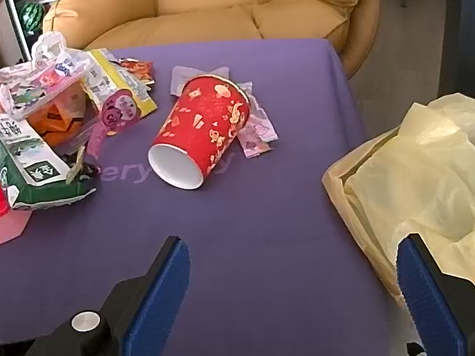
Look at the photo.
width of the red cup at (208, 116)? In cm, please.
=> 5.4 cm.
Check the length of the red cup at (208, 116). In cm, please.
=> 10.2 cm.
